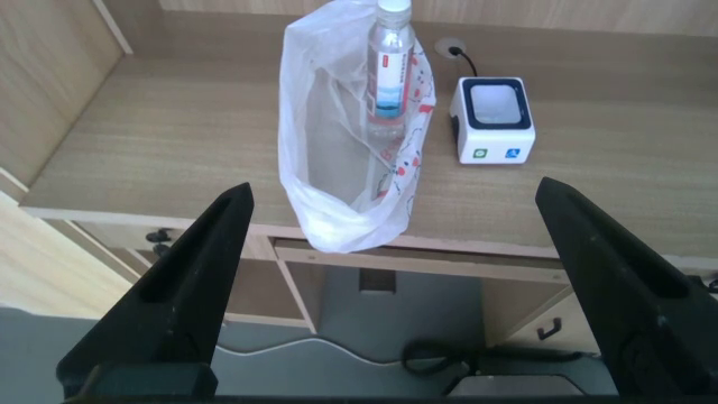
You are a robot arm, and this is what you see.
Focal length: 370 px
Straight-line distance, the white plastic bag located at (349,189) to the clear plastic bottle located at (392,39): 19.0 cm.
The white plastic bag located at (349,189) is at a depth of 49.5 cm.
